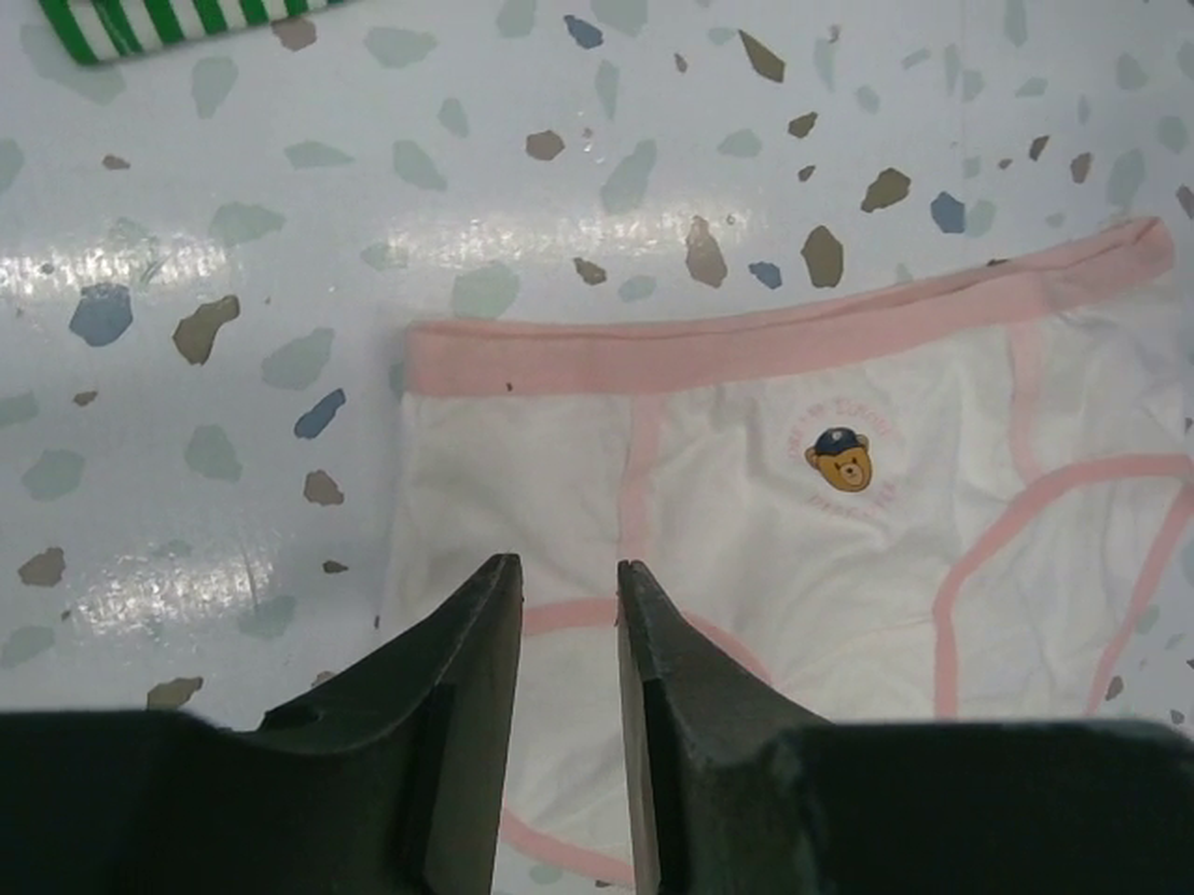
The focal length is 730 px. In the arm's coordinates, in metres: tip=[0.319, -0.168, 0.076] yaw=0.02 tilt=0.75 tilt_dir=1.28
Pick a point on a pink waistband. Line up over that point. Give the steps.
Pink waistband: pixel (458, 358)
Going straight down, the gripper lands at: (516, 509)
Error right in the image ≈ -0.016 m
Error up in the image ≈ 0.042 m
Image right, in the arm's axes = (cos(yaw), sin(yaw)) = (cos(0.02), sin(0.02)) = (1.000, 0.020)
Image up, in the arm's axes = (-sin(yaw), cos(yaw)) = (-0.020, 1.000)
Move = error right * image right + error up * image up = -0.016 * (1.000, 0.020) + 0.042 * (-0.020, 1.000) = (-0.017, 0.042) m
Target = tip + move = (0.319, -0.168) + (-0.017, 0.042) = (0.302, -0.126) m
Length of the move = sqrt((-0.017)^2 + 0.042^2) = 0.045 m
Lined up before moving (within 0.02 m)? 0.045 >= 0.02, so no
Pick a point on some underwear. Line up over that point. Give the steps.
Underwear: pixel (915, 495)
Going straight down, the gripper lands at: (516, 509)
Error right in the image ≈ 0.139 m
Error up in the image ≈ -0.004 m
Image right, in the arm's axes = (cos(yaw), sin(yaw)) = (cos(0.02), sin(0.02)) = (1.000, 0.020)
Image up, in the arm's axes = (-sin(yaw), cos(yaw)) = (-0.020, 1.000)
Move = error right * image right + error up * image up = 0.139 * (1.000, 0.020) + (-0.004) * (-0.020, 1.000) = (0.139, -0.001) m
Target = tip + move = (0.319, -0.168) + (0.139, -0.001) = (0.458, -0.169) m
Length of the move = sqrt(0.139^2 + (-0.001)^2) = 0.139 m
Lined up before moving (within 0.02 m)? 0.139 >= 0.02, so no
